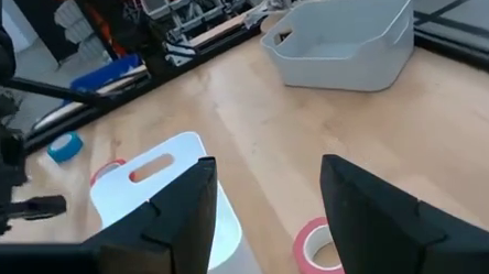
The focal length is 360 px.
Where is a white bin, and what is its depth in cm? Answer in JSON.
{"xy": [338, 44], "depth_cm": 60.3}
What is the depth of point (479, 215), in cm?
28.8
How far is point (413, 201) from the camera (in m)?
0.073
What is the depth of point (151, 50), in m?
0.757
